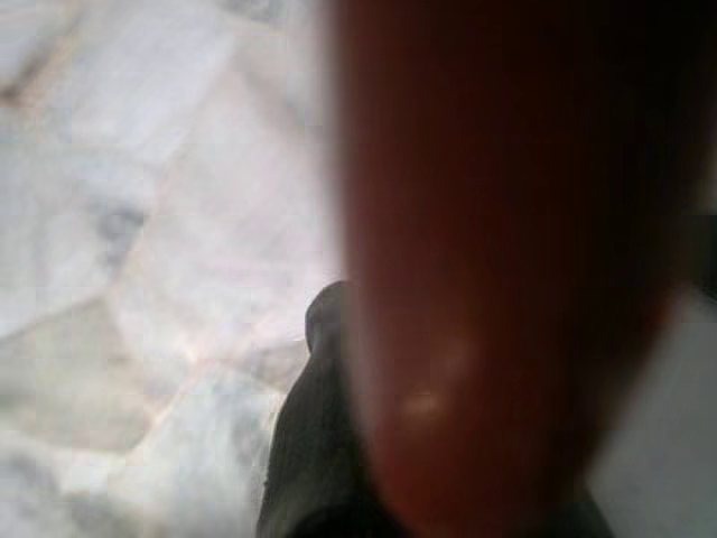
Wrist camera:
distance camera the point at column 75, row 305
approx. 68.1 centimetres
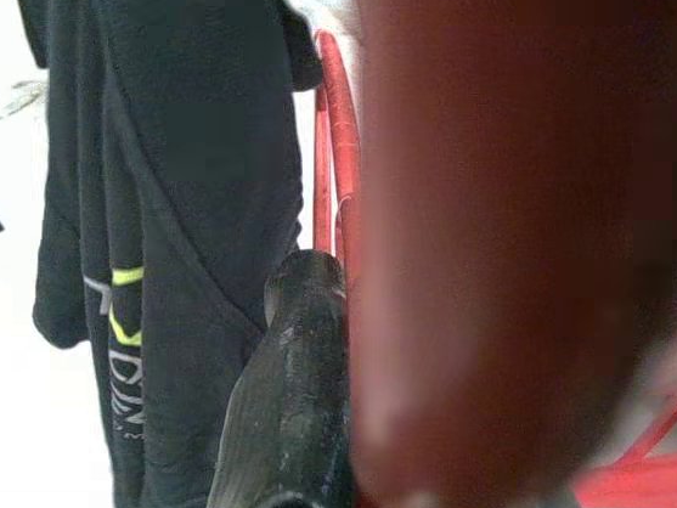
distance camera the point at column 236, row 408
approx. 6.5 centimetres
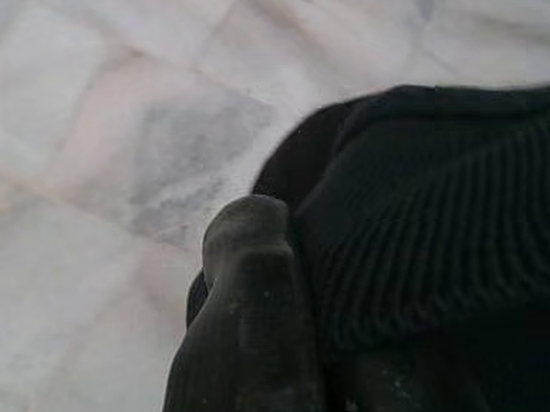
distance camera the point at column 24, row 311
approx. 63.5 centimetres
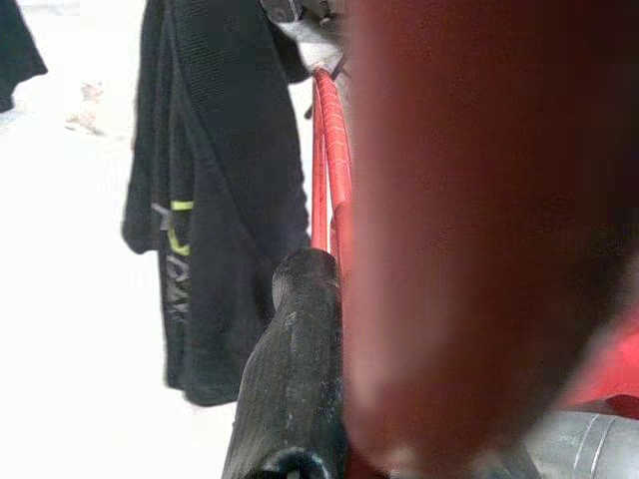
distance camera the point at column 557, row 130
approx. 6.2 centimetres
